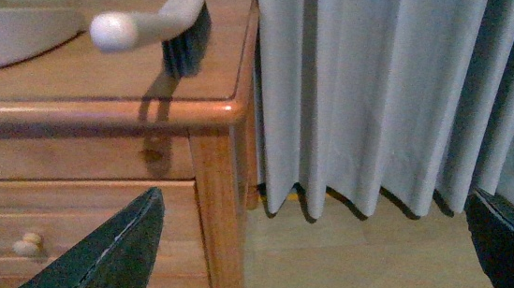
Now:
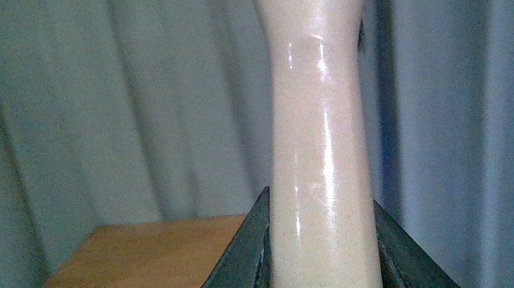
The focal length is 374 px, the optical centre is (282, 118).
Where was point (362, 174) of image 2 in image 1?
moved
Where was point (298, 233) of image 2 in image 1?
moved
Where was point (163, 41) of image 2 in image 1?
out of view
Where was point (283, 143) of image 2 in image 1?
moved
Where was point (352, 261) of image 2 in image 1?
moved
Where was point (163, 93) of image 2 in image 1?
out of view
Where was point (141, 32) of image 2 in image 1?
out of view
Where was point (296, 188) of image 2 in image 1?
moved
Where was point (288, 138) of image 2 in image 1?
moved
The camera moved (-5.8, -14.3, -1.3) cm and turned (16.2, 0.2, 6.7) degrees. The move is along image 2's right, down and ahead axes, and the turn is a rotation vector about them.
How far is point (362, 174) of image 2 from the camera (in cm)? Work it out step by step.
In image 1: it moved, so can't triangulate
Depth by eye ≈ 8.1 cm
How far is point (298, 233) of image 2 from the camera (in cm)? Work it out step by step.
In image 1: it moved, so can't triangulate
Depth by eye ≈ 7.4 cm
